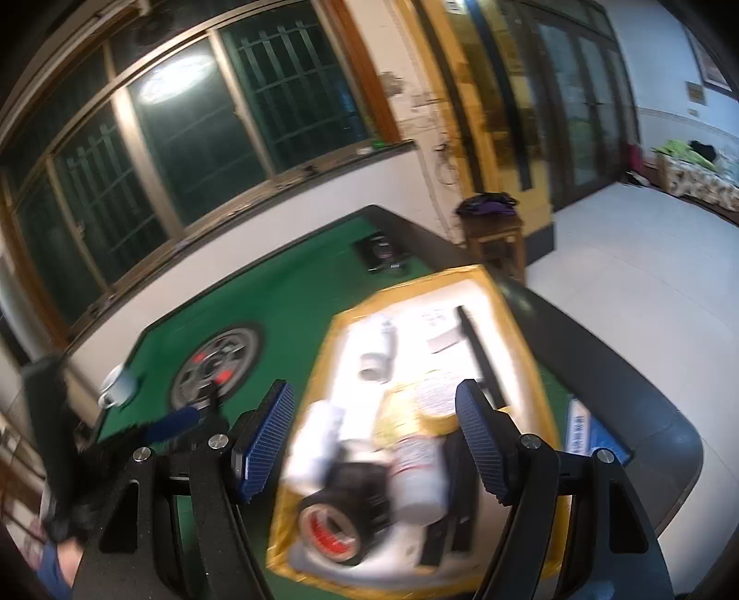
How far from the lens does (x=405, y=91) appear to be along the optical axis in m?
1.216

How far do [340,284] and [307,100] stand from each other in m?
1.433

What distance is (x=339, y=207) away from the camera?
1.434 metres

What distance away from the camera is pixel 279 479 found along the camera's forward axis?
233mm

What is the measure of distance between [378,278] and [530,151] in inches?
56.58

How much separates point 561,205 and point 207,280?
2.803m

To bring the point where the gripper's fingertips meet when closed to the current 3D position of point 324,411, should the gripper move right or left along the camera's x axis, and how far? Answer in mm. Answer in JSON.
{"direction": "left", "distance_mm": 43}

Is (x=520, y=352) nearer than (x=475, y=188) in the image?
Yes

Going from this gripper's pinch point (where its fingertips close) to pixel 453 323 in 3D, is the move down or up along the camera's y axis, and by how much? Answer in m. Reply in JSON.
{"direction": "up", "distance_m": 0.025}

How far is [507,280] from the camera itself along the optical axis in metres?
0.351

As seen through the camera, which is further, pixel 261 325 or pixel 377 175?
pixel 377 175

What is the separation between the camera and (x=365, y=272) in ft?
1.658

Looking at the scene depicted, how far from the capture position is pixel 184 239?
4.278ft

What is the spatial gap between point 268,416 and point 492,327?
0.240 m

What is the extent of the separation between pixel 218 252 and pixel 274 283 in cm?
95.1

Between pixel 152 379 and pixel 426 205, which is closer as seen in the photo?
pixel 152 379

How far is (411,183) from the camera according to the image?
1.497 m

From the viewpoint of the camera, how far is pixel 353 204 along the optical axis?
1.450 metres

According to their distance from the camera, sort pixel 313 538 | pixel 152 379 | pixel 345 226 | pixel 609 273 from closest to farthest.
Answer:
1. pixel 313 538
2. pixel 152 379
3. pixel 345 226
4. pixel 609 273

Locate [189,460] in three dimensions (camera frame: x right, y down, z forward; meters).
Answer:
(-0.052, 0.043, 0.062)

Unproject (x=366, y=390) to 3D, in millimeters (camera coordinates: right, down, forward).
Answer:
(-5, 80, 284)

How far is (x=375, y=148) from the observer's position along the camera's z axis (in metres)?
1.373

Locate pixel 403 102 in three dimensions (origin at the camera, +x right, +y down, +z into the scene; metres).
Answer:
(0.182, -1.163, 1.251)

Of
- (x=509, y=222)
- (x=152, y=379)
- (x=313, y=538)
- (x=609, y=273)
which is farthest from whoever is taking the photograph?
(x=609, y=273)

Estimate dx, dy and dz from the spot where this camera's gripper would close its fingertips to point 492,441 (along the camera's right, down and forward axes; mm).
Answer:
(35, 2, -57)

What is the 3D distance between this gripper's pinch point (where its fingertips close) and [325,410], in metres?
0.132

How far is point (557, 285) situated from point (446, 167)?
3.112ft
